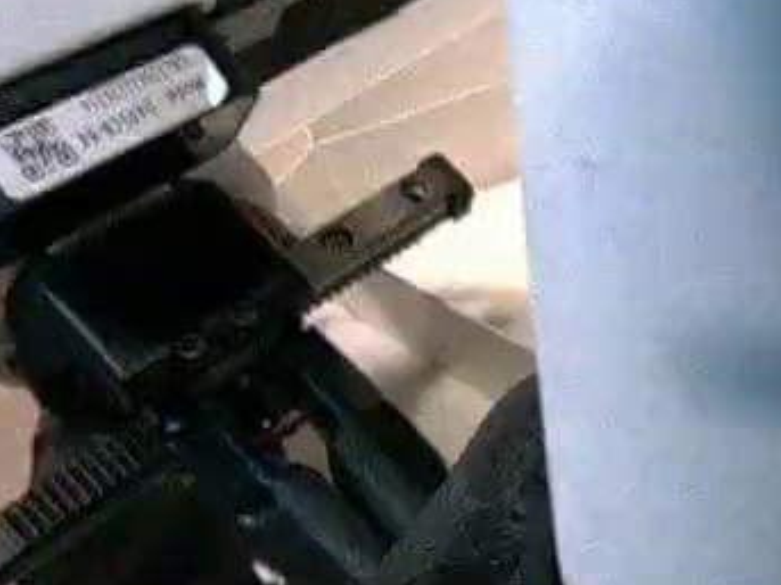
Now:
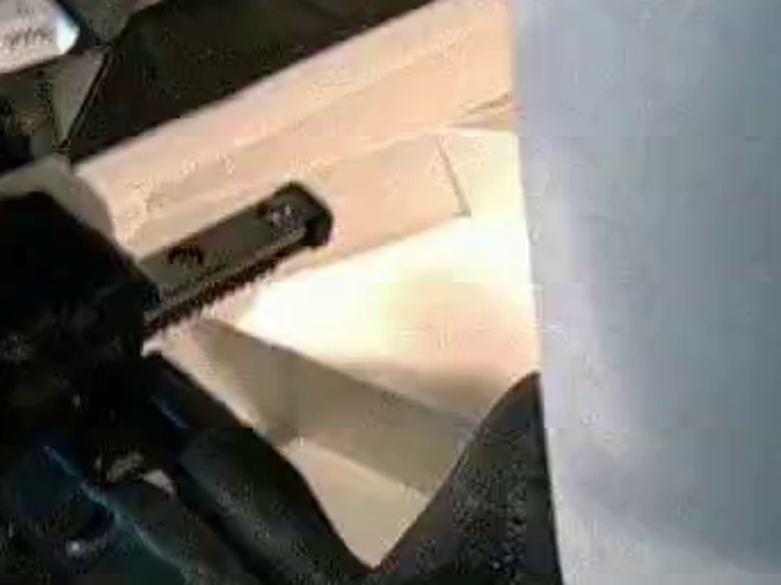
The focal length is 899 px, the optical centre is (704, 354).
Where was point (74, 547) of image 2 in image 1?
[245, 520]
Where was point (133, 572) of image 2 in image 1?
[287, 544]
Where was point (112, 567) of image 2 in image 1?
[273, 539]
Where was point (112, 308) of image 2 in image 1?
[270, 303]
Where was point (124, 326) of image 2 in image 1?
[282, 314]
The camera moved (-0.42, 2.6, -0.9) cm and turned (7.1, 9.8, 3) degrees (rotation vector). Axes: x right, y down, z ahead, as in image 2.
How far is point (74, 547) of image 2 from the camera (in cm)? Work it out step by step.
Same point in image 1: (245, 520)
Lens distortion: too large to triangulate
Estimated depth ≈ 17.8 cm
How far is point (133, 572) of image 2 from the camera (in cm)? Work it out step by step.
Same point in image 1: (287, 544)
Lens distortion: small
Corrected for the turn = (287, 544) rotated by (-7.1, -9.8, -3) degrees = (76, 721)
Parallax in y = 721 - 572 = 149 px
Pixels from centre = 721 - 354 = 367 px
Depth = (focal length · move down - pixels from centre · move ahead) / parallax = (899 · 2.6 - 367 · (-0.9)) / 149 = (2337.4 - (-330.3)) / 149 = 2667.7 / 149 = 17.9 cm
